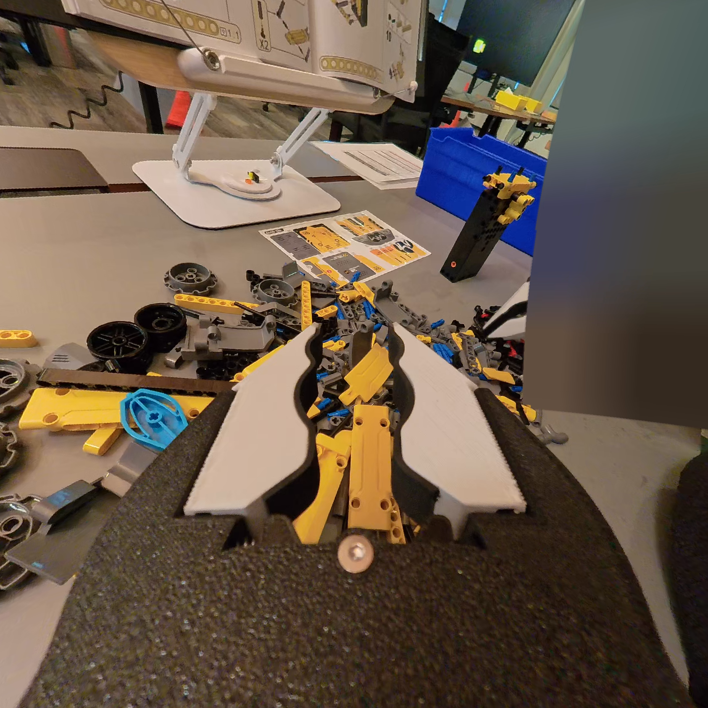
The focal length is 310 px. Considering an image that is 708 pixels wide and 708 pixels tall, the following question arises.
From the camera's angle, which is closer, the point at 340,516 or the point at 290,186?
the point at 340,516

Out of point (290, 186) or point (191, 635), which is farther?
point (290, 186)

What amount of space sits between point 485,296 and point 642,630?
38.3 cm

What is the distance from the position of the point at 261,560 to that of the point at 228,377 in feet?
0.568

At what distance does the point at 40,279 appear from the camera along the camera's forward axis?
233 millimetres

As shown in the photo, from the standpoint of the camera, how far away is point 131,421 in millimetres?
164

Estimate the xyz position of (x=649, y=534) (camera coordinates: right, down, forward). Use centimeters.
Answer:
(21.1, 12.8, 21.6)

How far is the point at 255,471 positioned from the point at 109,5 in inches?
11.85

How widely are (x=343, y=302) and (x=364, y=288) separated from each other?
28 millimetres

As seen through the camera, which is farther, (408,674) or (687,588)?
(687,588)

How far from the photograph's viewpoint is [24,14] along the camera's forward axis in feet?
0.575

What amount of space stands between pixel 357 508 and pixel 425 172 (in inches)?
22.58

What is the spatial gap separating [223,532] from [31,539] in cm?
12.7

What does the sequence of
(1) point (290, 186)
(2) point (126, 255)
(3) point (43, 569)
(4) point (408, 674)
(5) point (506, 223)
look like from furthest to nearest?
(1) point (290, 186)
(5) point (506, 223)
(2) point (126, 255)
(3) point (43, 569)
(4) point (408, 674)

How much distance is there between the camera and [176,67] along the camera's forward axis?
23.0 centimetres

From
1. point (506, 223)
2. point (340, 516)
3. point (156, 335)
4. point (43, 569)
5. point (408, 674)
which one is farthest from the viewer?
point (506, 223)

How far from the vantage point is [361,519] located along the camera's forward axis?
0.164 meters

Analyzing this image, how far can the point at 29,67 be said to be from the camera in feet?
8.055

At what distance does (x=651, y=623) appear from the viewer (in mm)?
47

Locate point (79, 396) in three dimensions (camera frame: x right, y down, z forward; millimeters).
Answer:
(-148, 23, 167)

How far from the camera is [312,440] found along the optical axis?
7.7 cm

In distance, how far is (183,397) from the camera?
181 millimetres

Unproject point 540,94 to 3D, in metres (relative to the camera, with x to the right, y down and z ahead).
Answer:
(2.962, -4.138, 4.890)
